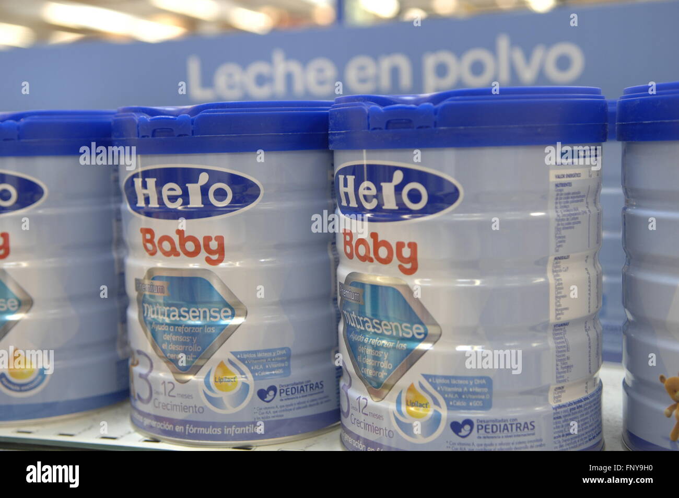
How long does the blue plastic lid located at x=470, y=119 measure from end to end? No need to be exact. Approximately 13 centimeters.
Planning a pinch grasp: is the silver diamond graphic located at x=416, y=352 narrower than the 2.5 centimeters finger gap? No.
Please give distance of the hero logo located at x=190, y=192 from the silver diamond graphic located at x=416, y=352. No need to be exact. Approximately 14 centimeters.
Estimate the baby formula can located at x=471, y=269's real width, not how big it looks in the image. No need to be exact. Approximately 12 centimeters.
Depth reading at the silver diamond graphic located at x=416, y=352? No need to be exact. Approximately 56 centimeters.
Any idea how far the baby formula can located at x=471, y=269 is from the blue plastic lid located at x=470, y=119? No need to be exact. Approximately 7 centimeters.
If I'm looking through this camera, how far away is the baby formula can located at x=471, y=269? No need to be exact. Approximately 55 centimeters.
